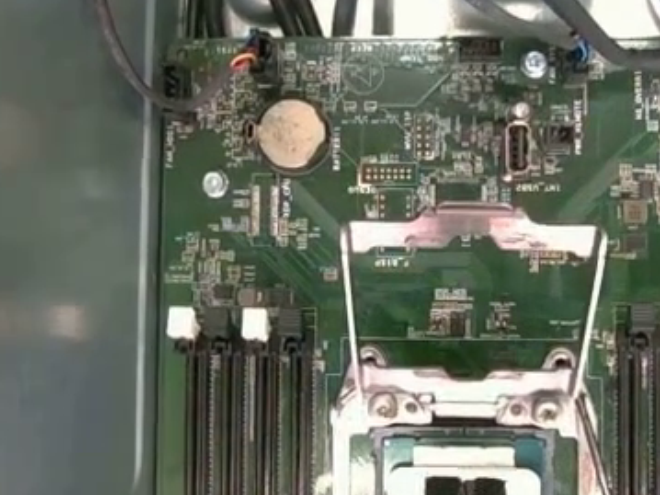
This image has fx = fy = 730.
The point at (x=616, y=253) is at a depth of 8.0 inches.
The depth of the point at (x=236, y=48) is 8.8 inches.
The point at (x=591, y=173) and the point at (x=151, y=240) are 5.1 inches apart.
The camera is separated from the point at (x=204, y=172) by 8.8 inches.
The z-distance from the camera to the point at (x=151, y=240) is 8.7 inches.
The point at (x=102, y=159) sits 7.7 inches from the camera.
The depth of the point at (x=309, y=94) is 8.6 inches.
